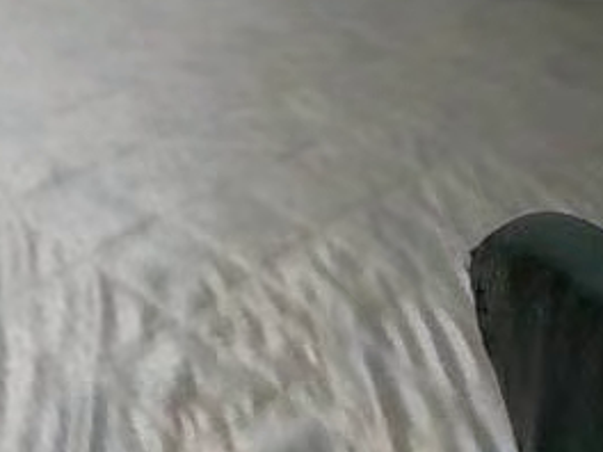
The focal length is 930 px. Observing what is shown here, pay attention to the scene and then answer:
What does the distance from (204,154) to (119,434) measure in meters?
0.359

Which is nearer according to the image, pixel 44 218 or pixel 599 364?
pixel 599 364

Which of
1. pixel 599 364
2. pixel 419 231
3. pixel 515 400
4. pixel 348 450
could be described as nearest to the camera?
pixel 599 364

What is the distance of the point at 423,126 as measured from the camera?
1.032m

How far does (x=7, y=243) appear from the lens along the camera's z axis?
69.8 centimetres

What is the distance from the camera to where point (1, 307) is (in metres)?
0.640

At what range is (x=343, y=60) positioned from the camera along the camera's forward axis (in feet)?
3.704

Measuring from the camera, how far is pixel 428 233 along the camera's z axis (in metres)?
0.857

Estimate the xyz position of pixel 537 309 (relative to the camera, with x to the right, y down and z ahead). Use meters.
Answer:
(0.023, 0.008, 0.096)

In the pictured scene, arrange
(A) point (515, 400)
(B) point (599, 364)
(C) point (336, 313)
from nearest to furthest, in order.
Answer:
(B) point (599, 364), (A) point (515, 400), (C) point (336, 313)

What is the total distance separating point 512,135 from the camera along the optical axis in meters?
1.062

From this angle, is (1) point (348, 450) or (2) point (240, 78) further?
(2) point (240, 78)

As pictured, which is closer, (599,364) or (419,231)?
(599,364)

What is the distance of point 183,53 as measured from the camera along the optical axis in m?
1.046

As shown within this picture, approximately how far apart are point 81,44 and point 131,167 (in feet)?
0.816

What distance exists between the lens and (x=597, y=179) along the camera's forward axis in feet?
3.366

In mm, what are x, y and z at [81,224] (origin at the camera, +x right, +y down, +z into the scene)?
(-179, -1, 740)

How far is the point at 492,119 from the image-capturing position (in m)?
1.083

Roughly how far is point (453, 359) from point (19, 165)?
393mm

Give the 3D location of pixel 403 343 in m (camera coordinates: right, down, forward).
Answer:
(0.073, 0.088, 0.722)

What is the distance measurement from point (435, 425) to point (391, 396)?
0.113 ft

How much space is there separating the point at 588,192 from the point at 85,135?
1.671 feet

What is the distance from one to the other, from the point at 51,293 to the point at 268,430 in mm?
187
